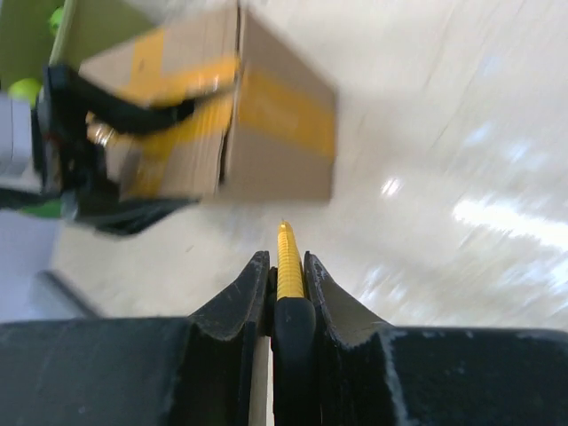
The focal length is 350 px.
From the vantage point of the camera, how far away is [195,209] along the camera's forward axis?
1.801ft

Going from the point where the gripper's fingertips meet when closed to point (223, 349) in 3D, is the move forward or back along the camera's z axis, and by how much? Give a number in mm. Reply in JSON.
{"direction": "back", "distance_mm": 106}

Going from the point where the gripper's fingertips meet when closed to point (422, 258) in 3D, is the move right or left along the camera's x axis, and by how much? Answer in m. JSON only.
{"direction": "right", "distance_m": 0.137}

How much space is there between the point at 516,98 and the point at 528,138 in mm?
40

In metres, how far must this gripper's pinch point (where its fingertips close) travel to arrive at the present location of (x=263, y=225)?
0.327

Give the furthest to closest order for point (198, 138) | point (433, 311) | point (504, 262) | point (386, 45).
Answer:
point (386, 45)
point (433, 311)
point (504, 262)
point (198, 138)

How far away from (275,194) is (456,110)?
0.669ft

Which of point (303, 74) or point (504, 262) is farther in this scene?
point (303, 74)

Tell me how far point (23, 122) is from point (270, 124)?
181 millimetres

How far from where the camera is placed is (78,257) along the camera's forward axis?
736mm

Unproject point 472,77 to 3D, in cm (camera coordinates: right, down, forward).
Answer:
(18.2, -14.1, 34.6)

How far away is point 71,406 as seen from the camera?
0.030 m

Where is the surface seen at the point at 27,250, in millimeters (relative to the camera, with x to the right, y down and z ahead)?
(-603, 74, 791)

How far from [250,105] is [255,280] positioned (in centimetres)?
21.1

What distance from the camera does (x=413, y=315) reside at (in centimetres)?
36.0

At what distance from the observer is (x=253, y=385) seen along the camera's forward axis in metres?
0.068

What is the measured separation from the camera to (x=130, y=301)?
625 millimetres

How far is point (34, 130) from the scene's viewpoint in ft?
0.844

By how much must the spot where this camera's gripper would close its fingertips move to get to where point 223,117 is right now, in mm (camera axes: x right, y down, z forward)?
(-52, -98, 126)

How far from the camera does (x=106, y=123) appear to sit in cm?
32.8

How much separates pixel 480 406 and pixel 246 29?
1.004 feet

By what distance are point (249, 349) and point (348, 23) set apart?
455mm

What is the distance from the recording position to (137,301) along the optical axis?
614 mm

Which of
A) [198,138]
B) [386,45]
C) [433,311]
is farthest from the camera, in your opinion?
[386,45]

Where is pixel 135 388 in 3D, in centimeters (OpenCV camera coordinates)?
(-1.4, 1.5, 3.1)

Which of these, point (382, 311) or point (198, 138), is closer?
point (198, 138)

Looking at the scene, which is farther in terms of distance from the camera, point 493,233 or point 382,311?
point 382,311
